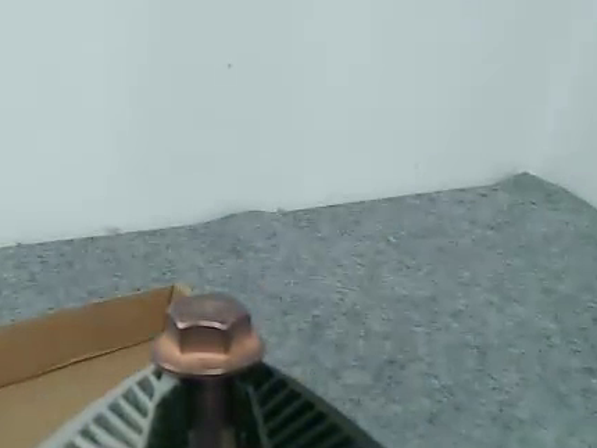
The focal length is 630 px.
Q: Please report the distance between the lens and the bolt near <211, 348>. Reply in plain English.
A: Roughly 11.1 centimetres.
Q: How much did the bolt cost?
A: Can't tell from the photo.
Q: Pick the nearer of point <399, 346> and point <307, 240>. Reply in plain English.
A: Should be point <399, 346>.
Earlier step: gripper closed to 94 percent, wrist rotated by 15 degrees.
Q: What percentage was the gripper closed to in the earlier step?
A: 94 percent
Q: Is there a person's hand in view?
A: No, there is no hand in view.
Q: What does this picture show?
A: A copper-coloured hex-head bolt stands upright in the foreground above dark ribbed gripper parts, with part of a brown cardboard box, a speckled grey surface and a plain white wall behind.
